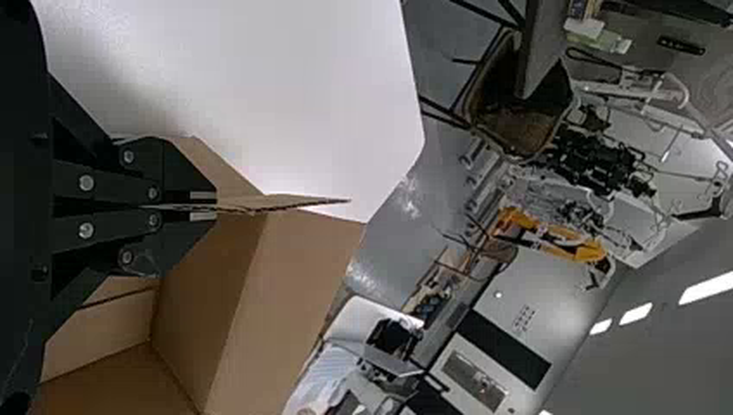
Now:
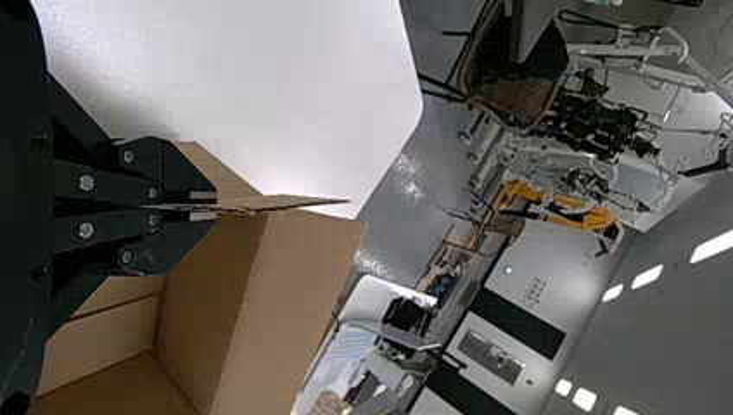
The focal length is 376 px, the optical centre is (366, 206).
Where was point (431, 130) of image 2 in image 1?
[433, 152]
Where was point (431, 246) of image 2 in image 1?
[423, 266]
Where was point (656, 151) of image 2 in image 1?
[651, 192]
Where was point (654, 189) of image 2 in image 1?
[647, 229]
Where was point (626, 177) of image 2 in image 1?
[621, 213]
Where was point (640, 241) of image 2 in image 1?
[630, 278]
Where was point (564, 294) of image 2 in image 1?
[552, 324]
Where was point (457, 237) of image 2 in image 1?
[449, 259]
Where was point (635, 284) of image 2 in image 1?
[623, 320]
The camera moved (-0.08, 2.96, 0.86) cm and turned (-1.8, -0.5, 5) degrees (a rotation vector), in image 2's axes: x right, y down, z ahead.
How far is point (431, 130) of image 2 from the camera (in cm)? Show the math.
In image 1: (433, 152)
Lens distortion: small
With the camera's turn undone = (433, 152) rotated by (1.8, 0.5, -5) degrees = (431, 134)
Shift in y = 134 − 130 = 4 px, too small to triangulate
Depth by eye ≈ 283.1 cm
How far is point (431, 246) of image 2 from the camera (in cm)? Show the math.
In image 1: (423, 266)
Lens distortion: small
With the camera's turn undone = (423, 266) rotated by (1.8, 0.5, -5) degrees = (431, 249)
Shift in y = 249 − 246 = 3 px, too small to triangulate
Depth by eye ≈ 421.4 cm
